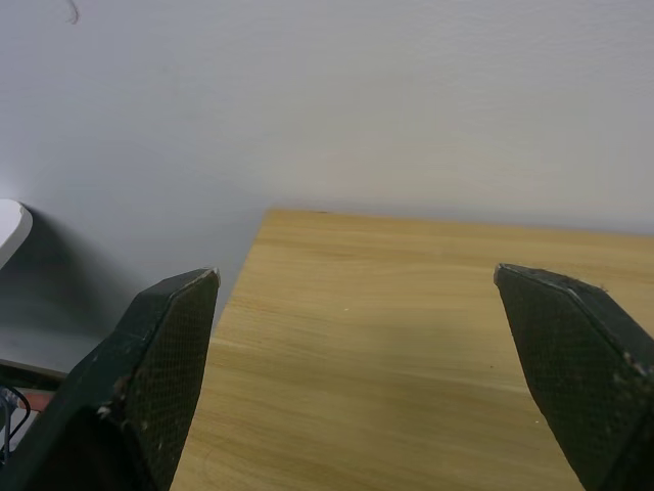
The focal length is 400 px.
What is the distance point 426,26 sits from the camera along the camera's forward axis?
6.86 inches

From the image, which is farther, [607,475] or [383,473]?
[383,473]

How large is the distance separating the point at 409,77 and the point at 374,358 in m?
0.137

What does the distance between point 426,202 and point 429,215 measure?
0.035 ft

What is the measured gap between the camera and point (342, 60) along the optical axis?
19.4 cm

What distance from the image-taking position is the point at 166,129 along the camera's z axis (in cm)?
25.4

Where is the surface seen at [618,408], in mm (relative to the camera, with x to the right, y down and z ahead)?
(45, 26, 60)

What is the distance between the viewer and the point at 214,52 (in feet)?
0.686

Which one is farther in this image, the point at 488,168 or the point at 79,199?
the point at 79,199

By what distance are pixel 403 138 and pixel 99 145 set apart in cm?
21.1

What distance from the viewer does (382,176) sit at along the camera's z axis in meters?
0.238

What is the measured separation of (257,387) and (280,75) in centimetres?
15.9

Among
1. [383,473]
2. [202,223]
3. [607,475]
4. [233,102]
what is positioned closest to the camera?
[607,475]

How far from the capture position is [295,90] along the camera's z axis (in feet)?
0.696

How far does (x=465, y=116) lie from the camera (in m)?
0.198

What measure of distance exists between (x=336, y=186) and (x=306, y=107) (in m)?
0.054

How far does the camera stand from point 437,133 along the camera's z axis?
0.209 meters

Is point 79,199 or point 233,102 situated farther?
point 79,199

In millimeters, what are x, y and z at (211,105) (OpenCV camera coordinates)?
(-66, -78, 233)

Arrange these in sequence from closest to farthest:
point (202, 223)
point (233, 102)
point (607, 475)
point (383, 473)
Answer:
point (607, 475) → point (383, 473) → point (233, 102) → point (202, 223)

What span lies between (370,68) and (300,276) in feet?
0.400

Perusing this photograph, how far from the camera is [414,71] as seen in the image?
18.9cm

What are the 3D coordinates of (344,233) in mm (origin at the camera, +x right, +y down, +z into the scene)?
(13, -5, 263)
